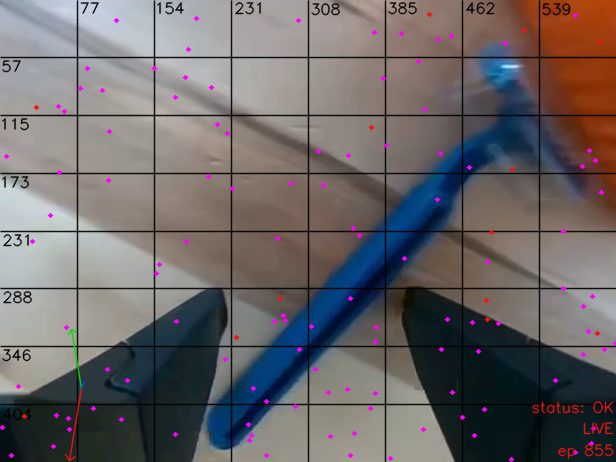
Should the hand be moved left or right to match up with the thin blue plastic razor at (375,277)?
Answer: I'd say right.
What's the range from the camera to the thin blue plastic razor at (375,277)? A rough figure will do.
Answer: Maybe 0.10 metres.
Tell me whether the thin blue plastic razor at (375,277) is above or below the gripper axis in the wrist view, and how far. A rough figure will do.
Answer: Should be 0.01 metres up.
